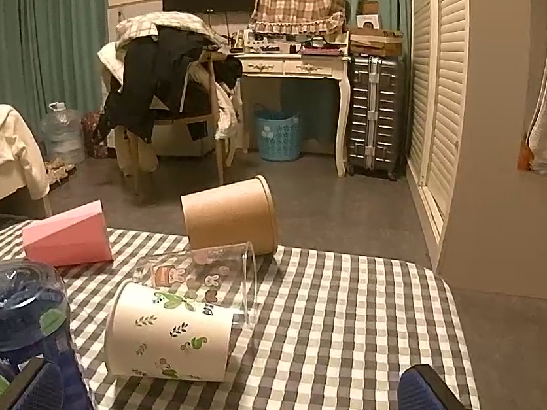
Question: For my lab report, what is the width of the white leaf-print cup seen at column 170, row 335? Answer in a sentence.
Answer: Width-wise, the white leaf-print cup seen at column 170, row 335 comes in at 81 millimetres.

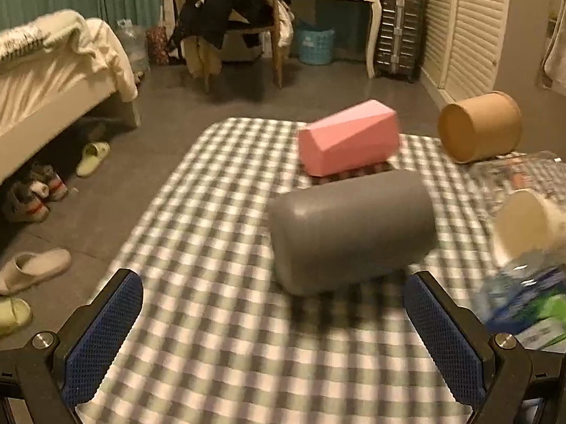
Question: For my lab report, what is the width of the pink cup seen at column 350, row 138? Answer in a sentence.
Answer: Width-wise, the pink cup seen at column 350, row 138 comes in at 59 millimetres.

